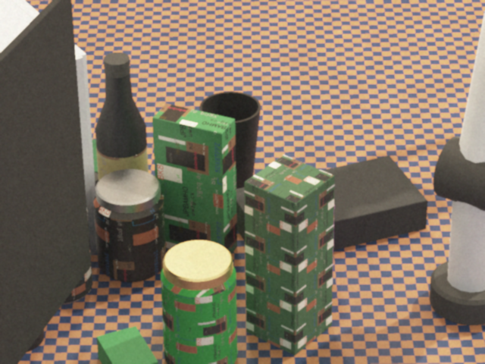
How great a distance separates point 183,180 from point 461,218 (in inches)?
13.08

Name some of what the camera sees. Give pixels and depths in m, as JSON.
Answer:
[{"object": "jar", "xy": [199, 304], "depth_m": 1.843}]

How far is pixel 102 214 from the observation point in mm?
2006

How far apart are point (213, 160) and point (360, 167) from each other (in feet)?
0.796

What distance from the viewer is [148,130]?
2.332 meters

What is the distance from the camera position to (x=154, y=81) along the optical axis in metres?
2.441

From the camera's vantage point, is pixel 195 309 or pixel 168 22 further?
pixel 168 22

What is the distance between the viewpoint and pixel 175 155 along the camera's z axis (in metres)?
2.027

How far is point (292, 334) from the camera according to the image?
6.304 feet

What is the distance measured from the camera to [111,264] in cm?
203.8

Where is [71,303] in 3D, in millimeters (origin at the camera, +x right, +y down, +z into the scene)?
(-195, 139, 2019)

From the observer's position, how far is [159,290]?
80.25 inches

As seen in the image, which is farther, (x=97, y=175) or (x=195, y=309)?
(x=97, y=175)

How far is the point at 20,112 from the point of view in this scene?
5.578ft

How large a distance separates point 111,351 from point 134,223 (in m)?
0.170

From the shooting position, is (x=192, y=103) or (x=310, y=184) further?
(x=192, y=103)

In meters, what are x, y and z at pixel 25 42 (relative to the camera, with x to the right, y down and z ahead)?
(-0.206, -0.132, 1.681)

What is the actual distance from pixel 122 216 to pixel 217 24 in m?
0.647
